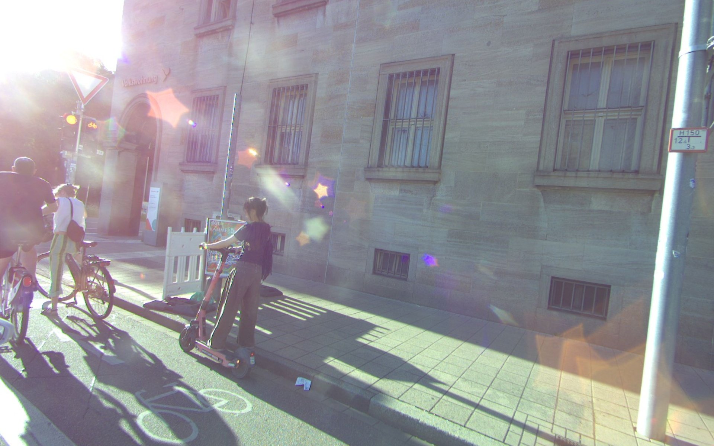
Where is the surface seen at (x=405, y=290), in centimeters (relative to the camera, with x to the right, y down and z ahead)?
(94, 111, 736)

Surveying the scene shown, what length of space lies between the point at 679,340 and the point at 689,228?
2.95 ft

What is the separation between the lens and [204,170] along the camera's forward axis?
10.7m

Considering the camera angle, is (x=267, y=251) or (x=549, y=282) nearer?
(x=267, y=251)

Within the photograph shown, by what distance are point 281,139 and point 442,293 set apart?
18.0 feet

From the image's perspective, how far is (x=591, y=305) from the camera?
19.3 ft

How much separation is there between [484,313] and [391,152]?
377cm

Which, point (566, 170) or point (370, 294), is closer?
point (566, 170)

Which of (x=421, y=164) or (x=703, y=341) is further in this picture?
(x=421, y=164)

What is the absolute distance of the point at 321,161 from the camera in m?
8.65

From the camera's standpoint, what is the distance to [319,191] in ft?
28.3

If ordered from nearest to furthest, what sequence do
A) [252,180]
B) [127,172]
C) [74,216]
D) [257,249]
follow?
[257,249], [74,216], [252,180], [127,172]

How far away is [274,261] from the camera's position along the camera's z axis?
418 cm

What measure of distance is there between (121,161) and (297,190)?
8.91 metres

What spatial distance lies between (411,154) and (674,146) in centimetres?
502

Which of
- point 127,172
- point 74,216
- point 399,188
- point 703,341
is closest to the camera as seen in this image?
point 74,216

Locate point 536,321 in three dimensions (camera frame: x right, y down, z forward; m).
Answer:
(2.96, 1.42, 6.11)

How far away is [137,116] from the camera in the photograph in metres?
13.6

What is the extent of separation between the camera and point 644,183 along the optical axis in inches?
213

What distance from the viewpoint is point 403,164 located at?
785 cm

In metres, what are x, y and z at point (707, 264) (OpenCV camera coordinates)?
(4.76, 0.42, 5.00)

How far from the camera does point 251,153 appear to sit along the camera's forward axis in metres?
9.88

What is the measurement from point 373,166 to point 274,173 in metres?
2.82
